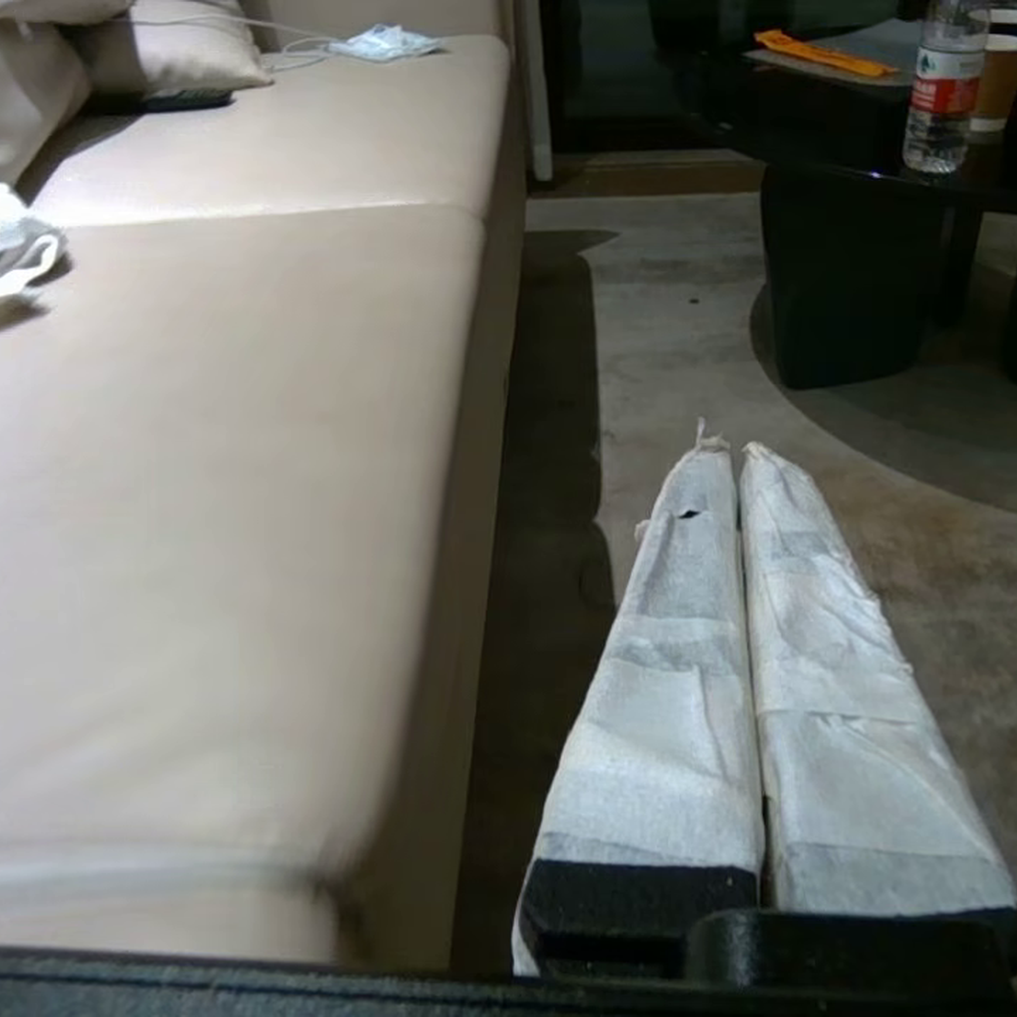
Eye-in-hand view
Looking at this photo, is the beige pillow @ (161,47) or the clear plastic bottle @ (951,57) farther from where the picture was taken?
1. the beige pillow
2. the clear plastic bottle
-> 1.
